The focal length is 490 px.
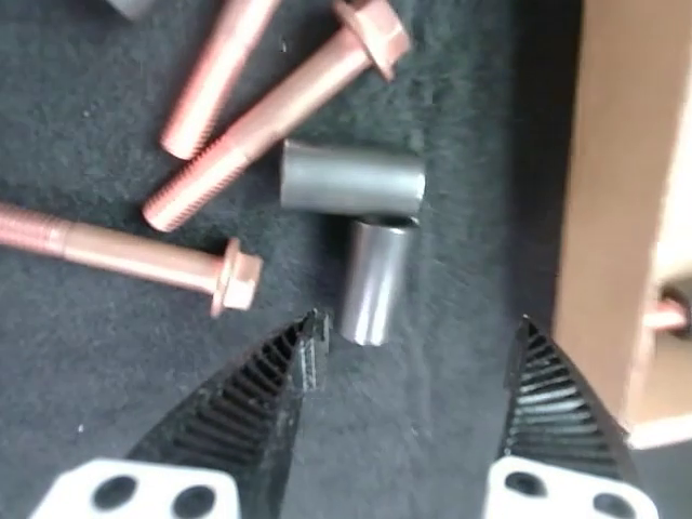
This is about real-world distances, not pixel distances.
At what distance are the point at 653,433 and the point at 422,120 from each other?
118 mm

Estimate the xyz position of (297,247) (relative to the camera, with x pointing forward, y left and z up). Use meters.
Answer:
(0.152, 0.013, 0.002)

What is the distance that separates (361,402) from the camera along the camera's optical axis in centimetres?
17.9

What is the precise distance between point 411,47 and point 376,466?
0.493 feet

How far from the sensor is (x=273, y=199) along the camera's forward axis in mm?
145

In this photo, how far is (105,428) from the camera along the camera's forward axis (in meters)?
0.156

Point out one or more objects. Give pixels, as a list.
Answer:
- box wall (615, 216)

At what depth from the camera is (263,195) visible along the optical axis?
144mm

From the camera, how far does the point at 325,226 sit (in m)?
0.152

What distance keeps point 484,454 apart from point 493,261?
0.287ft

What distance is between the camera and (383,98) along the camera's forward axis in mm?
140

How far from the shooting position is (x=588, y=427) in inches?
3.49

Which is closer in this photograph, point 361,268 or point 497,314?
point 361,268

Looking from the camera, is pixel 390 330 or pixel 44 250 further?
pixel 390 330

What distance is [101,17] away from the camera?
0.119 meters

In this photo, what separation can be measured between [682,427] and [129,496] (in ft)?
0.515

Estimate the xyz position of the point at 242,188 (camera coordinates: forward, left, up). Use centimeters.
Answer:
(14.2, 2.8, 1.8)

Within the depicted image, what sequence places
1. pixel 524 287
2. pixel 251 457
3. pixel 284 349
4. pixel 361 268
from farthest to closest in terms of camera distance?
pixel 524 287, pixel 361 268, pixel 284 349, pixel 251 457
